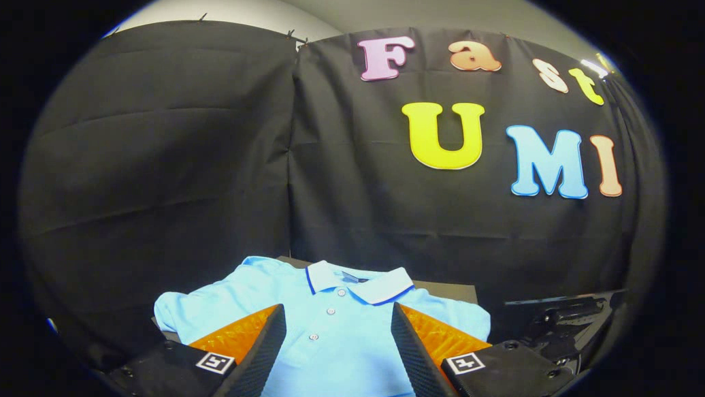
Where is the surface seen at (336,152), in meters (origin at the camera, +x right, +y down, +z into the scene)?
(-0.063, -0.212, 0.880)

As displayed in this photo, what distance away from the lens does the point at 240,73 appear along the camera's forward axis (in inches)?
26.96

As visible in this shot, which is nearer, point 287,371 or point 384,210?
point 287,371

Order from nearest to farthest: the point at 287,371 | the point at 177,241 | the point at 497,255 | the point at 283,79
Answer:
the point at 287,371 → the point at 177,241 → the point at 497,255 → the point at 283,79

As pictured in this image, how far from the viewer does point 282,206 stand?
0.889m

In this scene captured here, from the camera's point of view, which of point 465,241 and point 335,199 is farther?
point 335,199

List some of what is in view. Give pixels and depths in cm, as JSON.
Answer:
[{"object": "worktop", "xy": [448, 287], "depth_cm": 31.4}]

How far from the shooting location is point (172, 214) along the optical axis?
53.4 cm

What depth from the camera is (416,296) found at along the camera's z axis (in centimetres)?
25.6

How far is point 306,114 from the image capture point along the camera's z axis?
89.0cm

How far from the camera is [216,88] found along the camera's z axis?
24.27 inches

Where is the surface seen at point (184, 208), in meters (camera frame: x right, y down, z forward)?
(-0.535, 0.019, 0.568)

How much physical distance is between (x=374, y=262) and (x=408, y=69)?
0.980m

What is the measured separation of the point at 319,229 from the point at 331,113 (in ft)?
1.851

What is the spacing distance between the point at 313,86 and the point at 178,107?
1.915 ft

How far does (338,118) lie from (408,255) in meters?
0.695

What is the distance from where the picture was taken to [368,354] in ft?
0.521

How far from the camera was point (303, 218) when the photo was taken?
2.977 ft
